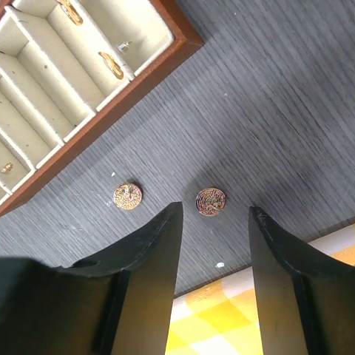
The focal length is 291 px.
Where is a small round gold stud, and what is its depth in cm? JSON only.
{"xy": [211, 201], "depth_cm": 15.2}
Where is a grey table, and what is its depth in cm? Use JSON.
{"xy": [314, 111], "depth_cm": 12.7}
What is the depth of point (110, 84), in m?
0.14
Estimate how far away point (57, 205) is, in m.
0.18
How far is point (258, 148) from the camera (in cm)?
13.9
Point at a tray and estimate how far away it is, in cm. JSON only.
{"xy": [100, 122], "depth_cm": 13.0}
